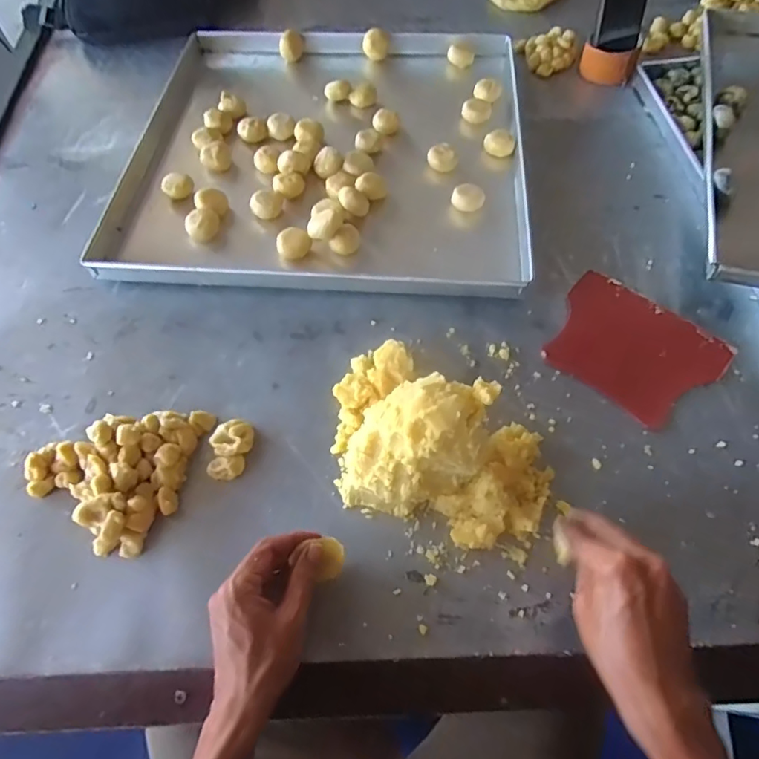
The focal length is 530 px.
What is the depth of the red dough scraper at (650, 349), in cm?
56.1
